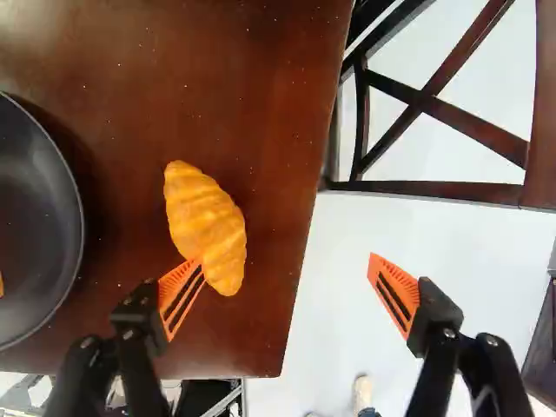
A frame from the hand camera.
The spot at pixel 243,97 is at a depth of 9 inches.
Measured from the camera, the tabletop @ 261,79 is 9 inches away.
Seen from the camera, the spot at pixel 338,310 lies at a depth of 44 inches.
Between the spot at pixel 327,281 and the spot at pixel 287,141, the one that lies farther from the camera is the spot at pixel 327,281.
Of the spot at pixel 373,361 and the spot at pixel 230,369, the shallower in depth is the spot at pixel 230,369.
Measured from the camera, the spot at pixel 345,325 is 45 inches away.
